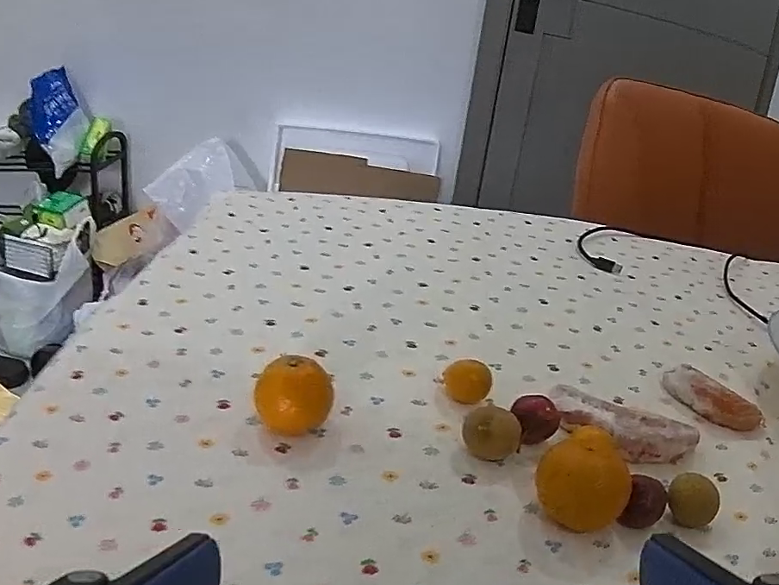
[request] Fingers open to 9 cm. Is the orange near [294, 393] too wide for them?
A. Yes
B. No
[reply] B.
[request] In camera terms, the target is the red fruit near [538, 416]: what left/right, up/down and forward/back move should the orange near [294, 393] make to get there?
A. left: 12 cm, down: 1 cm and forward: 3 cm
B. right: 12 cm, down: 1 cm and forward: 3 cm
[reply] B.
